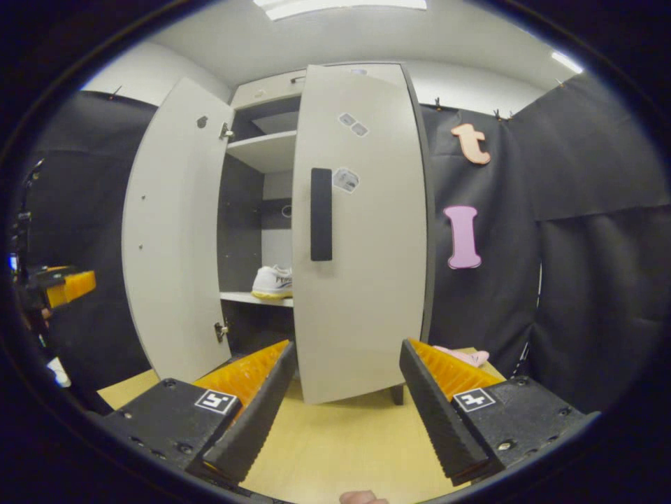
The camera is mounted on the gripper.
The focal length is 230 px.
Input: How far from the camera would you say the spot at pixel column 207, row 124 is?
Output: 39.4 cm
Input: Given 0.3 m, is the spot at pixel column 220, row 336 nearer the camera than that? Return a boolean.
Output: false
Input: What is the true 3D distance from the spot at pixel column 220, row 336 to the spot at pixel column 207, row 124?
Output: 59.6 cm
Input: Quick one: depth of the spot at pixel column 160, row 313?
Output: 30.3 cm
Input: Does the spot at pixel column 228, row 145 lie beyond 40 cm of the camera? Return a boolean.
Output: true
